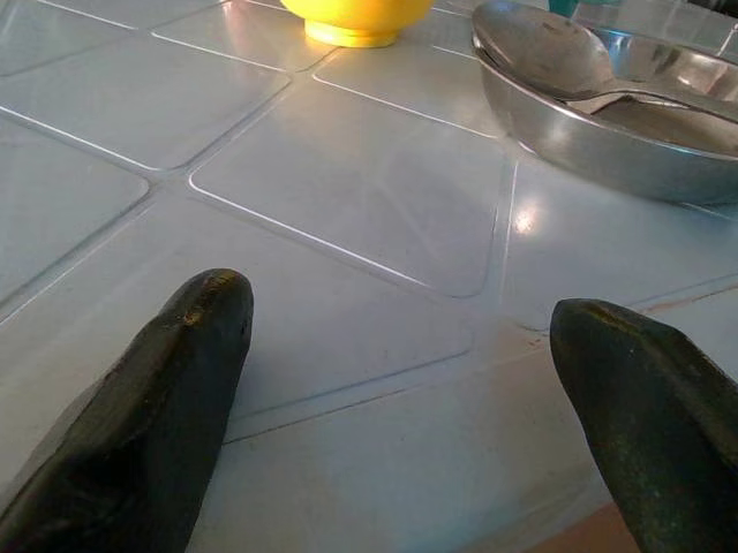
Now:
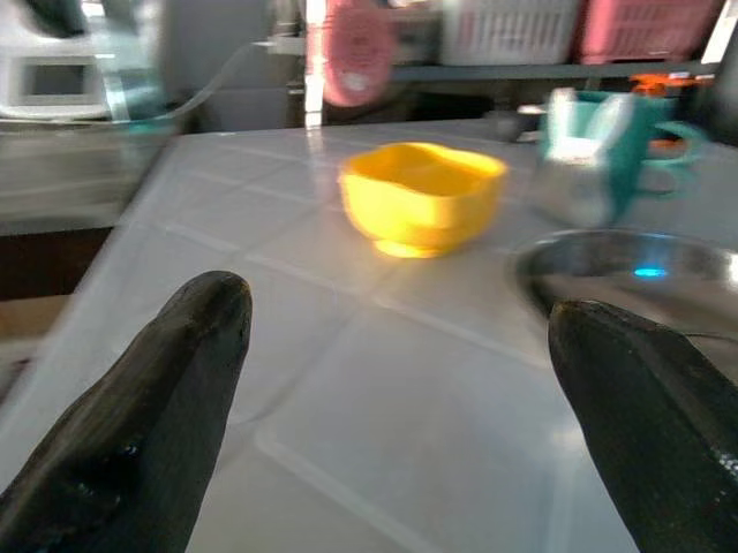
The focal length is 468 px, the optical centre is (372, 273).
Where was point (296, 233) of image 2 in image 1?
[207, 18]
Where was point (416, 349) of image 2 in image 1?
[357, 119]
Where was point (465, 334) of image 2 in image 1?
[406, 109]
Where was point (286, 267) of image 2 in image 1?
[199, 47]
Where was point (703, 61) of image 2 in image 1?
out of view
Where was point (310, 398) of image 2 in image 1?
[244, 151]
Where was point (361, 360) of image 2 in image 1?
[297, 124]
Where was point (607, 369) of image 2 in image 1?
on the gripper
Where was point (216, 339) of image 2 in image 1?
on the gripper
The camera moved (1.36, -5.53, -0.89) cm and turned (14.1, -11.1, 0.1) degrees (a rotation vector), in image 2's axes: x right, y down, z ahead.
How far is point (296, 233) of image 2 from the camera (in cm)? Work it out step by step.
Match in image 1: (207, 18)
Lens distortion: small
Corrected for the turn = (207, 18) rotated by (-14.1, 11.1, -0.1) degrees = (314, 160)
Shift in y = 160 - 233 = -73 px
Pixels from centre = 160 - 273 = -113 px
Depth = (focal length × move down - pixels from centre × move ahead) / shift = (468 × (-5.53) - (-113) × (-0.89)) / (-73) = (-2588.04 - 100.57) / (-73) = -2688.61 / (-73) = 36.8 cm
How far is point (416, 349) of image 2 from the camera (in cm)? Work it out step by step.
Match in image 1: (357, 119)
Lens distortion: small
Corrected for the turn = (357, 119) rotated by (-14.1, 11.1, -0.1) degrees = (447, 239)
Shift in y = 239 - 349 = -110 px
Pixels from centre = 239 - 273 = -34 px
Depth = (focal length × move down - pixels from centre × move ahead) / shift = (468 × (-5.53) - (-34) × (-0.89)) / (-110) = (-2588.04 - 30.26) / (-110) = -2618.3 / (-110) = 23.8 cm
